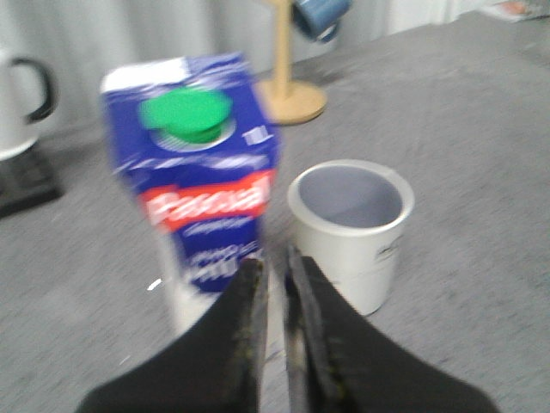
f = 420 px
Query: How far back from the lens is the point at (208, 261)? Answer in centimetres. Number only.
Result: 19.9
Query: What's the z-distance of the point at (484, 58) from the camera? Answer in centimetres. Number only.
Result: 75.1
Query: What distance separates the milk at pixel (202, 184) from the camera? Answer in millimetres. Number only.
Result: 179
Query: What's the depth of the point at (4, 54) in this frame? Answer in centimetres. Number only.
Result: 35.9
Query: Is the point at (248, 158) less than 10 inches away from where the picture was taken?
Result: yes
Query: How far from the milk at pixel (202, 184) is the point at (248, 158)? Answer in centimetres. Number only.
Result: 2.3
